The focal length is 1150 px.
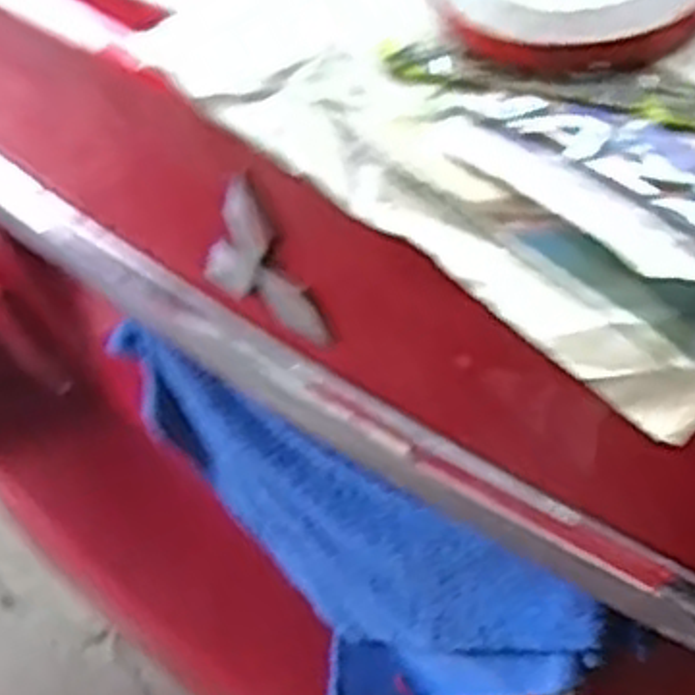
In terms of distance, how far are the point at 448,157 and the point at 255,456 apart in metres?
0.381

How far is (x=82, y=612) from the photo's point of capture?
175.8cm

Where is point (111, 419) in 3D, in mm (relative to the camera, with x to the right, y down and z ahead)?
(-220, 73, 1144)

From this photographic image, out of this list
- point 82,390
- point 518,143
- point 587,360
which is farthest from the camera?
point 82,390

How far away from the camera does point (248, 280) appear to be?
2.061ft

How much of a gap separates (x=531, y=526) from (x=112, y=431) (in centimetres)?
68.0

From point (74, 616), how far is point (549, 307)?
149.1cm

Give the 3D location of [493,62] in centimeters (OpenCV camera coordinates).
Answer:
(6.4, -11.9, 51.1)

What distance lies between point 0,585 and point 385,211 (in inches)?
60.18

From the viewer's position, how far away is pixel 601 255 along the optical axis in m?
0.428

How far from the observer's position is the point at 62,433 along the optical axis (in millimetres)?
1152

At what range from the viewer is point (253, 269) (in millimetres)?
612

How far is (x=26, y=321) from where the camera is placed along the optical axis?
1.124 metres

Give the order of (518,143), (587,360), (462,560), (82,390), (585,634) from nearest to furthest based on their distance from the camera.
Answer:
(587,360) < (518,143) < (585,634) < (462,560) < (82,390)

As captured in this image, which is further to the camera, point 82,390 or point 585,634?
point 82,390

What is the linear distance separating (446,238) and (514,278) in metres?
0.034

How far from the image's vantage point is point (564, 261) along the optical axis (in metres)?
0.434

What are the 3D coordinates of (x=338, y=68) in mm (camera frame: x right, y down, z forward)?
(-1, -115, 517)

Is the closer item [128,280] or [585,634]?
[585,634]

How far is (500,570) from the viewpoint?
66.6 cm

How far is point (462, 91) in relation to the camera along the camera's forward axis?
0.508m

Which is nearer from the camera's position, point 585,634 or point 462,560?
point 585,634

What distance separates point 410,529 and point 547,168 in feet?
1.061
